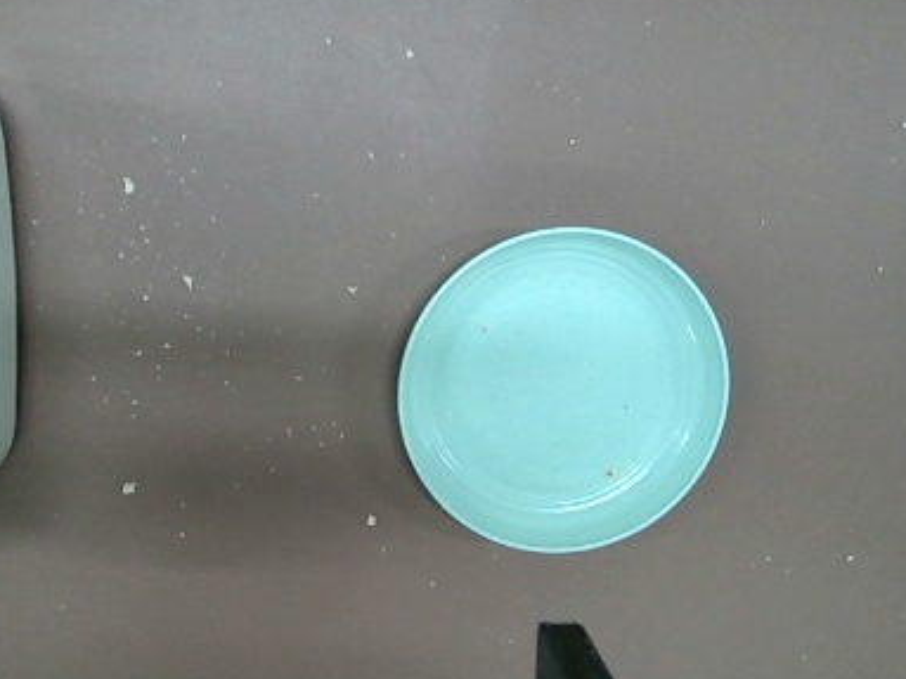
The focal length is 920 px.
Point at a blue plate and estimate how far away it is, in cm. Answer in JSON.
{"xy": [564, 382], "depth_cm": 56.0}
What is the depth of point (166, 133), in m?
0.54
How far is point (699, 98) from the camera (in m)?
0.54
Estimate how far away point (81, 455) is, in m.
0.56
